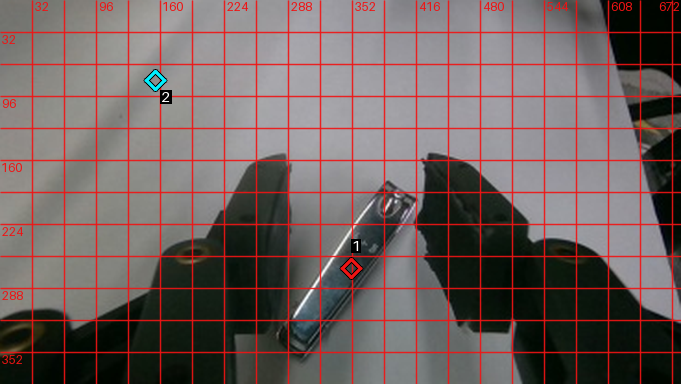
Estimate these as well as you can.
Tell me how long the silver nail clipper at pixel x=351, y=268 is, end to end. approximately 5.7 centimeters
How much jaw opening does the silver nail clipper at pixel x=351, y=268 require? approximately 1.1 centimeters
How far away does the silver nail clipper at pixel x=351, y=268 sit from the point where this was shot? approximately 11.3 centimeters
